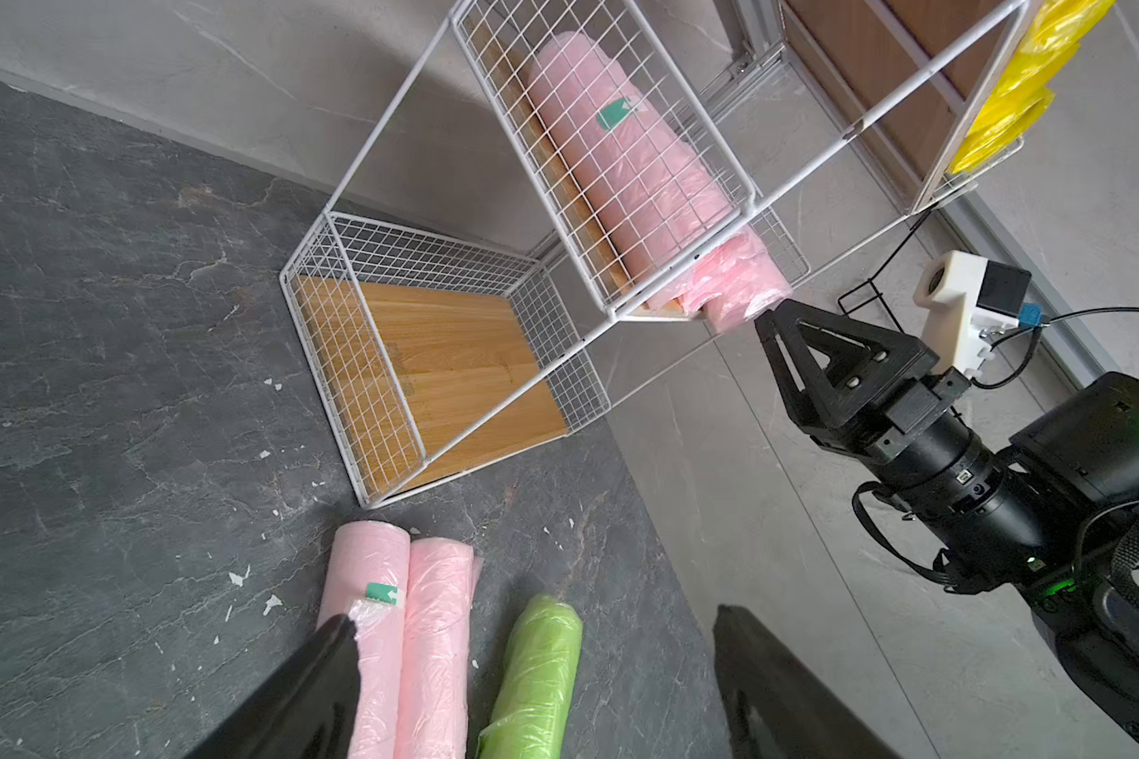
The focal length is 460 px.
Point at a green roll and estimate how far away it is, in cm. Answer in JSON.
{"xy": [520, 743], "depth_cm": 30.0}
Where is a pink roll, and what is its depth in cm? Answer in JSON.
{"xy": [370, 547], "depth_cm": 28.8}
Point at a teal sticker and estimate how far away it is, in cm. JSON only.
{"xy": [616, 112], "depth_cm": 23.0}
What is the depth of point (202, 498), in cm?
27.2
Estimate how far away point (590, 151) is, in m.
0.229
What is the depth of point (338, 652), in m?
0.085
